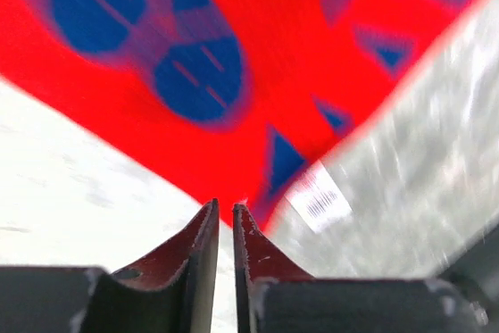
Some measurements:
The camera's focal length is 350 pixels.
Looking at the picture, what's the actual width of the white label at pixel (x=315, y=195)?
Roughly 30 millimetres.

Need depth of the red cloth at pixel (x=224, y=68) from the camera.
Roughly 181 millimetres.

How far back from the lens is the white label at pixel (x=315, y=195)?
Roughly 225 millimetres.

